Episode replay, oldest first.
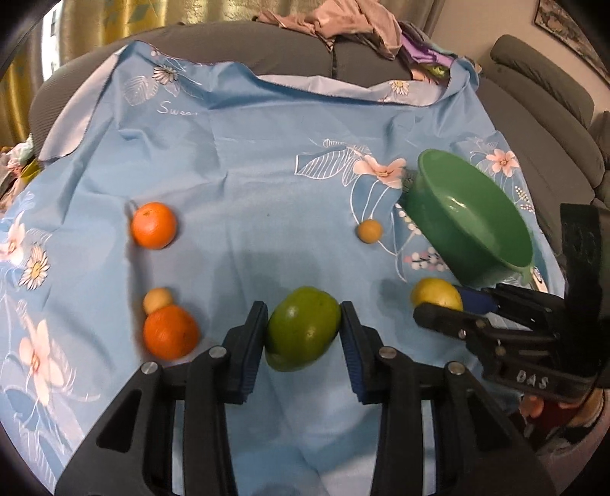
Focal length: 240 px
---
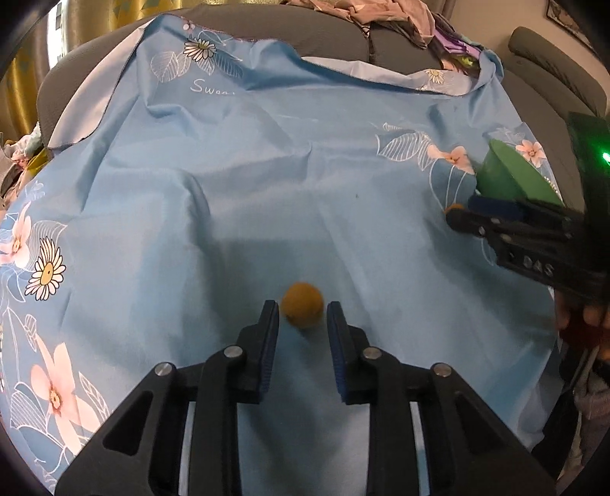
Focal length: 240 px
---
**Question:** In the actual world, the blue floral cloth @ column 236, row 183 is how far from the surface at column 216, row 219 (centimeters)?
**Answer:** A string stretched from the blue floral cloth @ column 236, row 183 to the surface at column 216, row 219 would measure 3.4cm.

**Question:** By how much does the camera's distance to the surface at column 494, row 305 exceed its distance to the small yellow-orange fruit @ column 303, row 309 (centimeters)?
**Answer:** From the viewpoint, the surface at column 494, row 305 is farther than the small yellow-orange fruit @ column 303, row 309 by approximately 4.9cm.

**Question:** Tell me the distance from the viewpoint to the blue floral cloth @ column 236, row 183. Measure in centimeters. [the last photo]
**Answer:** Along the camera's viewing axis, the blue floral cloth @ column 236, row 183 is 17.8cm out.

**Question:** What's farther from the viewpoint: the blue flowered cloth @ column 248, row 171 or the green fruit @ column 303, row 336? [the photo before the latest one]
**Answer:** Between the blue flowered cloth @ column 248, row 171 and the green fruit @ column 303, row 336, the object deeper in the scene is the blue flowered cloth.

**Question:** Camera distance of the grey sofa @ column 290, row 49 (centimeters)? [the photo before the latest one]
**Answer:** The distance from the camera to the grey sofa @ column 290, row 49 is 38.7cm.

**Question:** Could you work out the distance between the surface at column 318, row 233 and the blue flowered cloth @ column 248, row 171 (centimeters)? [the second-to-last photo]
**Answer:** From the surface at column 318, row 233 to the blue flowered cloth @ column 248, row 171 it is 10.3cm.

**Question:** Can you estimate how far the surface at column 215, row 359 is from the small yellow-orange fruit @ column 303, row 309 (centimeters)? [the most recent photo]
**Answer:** The distance separating the small yellow-orange fruit @ column 303, row 309 and the surface at column 215, row 359 is roughly 5.1cm.

